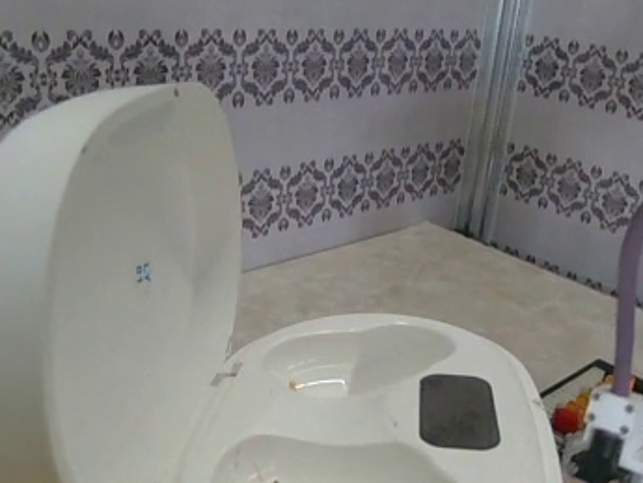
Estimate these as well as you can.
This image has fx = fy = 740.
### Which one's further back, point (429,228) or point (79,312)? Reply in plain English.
Point (429,228) is more distant.

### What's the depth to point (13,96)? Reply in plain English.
Somewhere near 54.8 cm.

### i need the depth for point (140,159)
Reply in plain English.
The depth is 8.6 cm.

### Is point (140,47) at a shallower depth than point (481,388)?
No.

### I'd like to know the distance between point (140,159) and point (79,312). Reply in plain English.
~2.1 cm

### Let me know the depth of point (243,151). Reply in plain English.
It's 70.0 cm away.

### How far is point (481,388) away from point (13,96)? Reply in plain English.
Somewhere around 53.9 cm.

